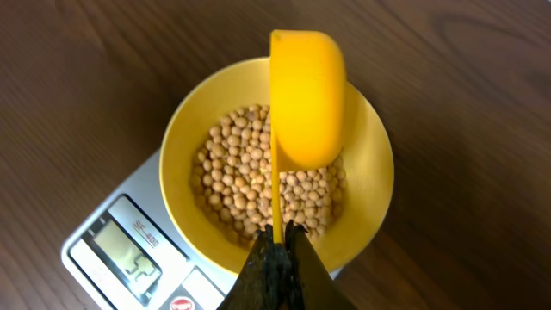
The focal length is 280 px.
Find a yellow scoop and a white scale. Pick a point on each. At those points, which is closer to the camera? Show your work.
Yellow scoop: at (306, 63), depth ≈ 10.5 cm
White scale: at (129, 257), depth ≈ 18.5 cm
Compare the depths: 10.5 < 18.5
Closer to the camera: yellow scoop
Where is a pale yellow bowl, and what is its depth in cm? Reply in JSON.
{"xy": [234, 89], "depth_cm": 16.8}
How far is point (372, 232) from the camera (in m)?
0.133
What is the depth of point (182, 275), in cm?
18.0
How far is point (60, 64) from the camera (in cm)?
25.1
